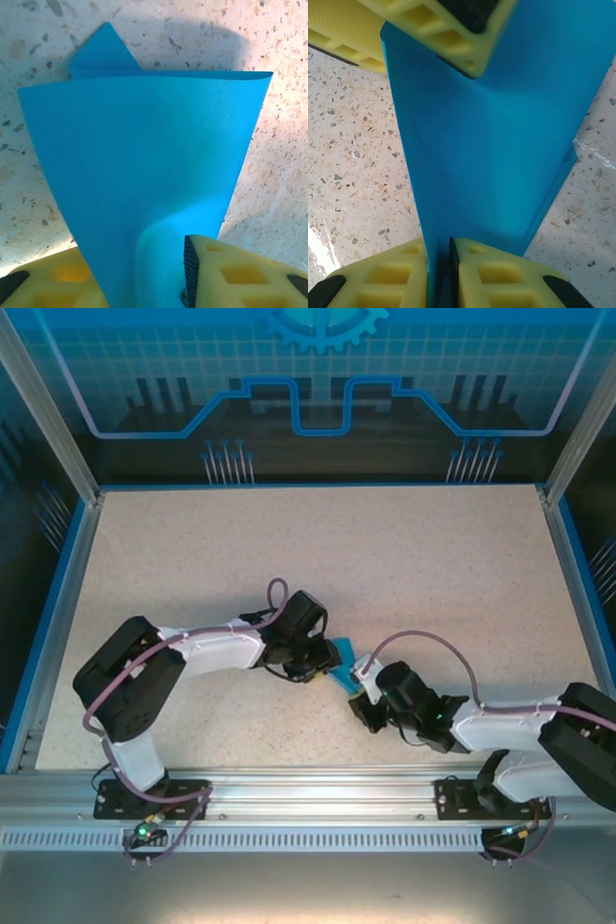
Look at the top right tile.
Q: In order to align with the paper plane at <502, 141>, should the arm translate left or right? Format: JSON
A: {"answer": "right"}
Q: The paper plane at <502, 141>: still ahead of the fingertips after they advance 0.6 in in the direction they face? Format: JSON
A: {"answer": true}
